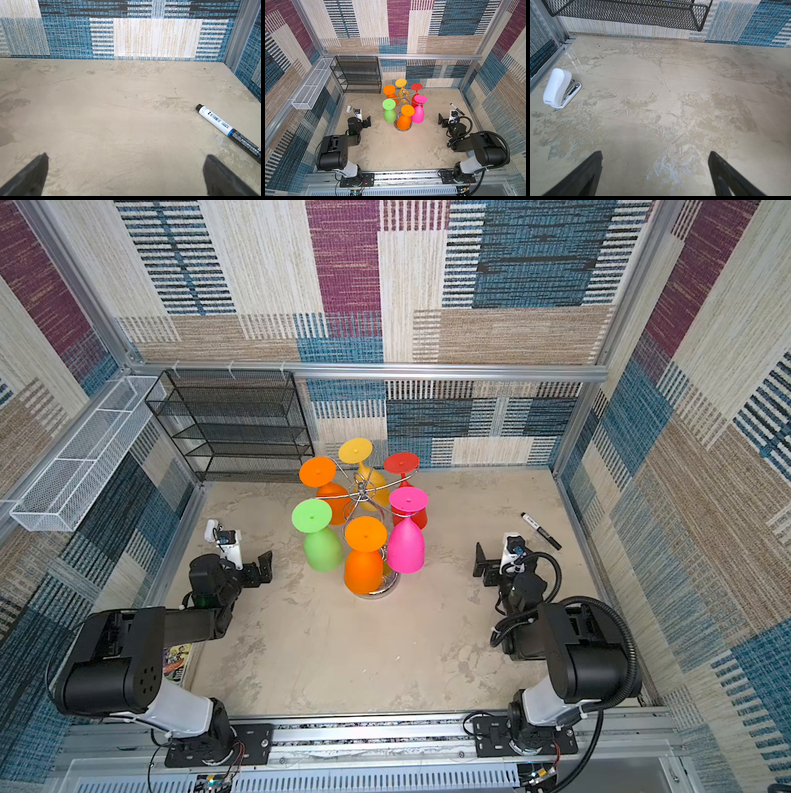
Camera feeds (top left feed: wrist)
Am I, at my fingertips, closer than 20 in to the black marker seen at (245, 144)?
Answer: yes
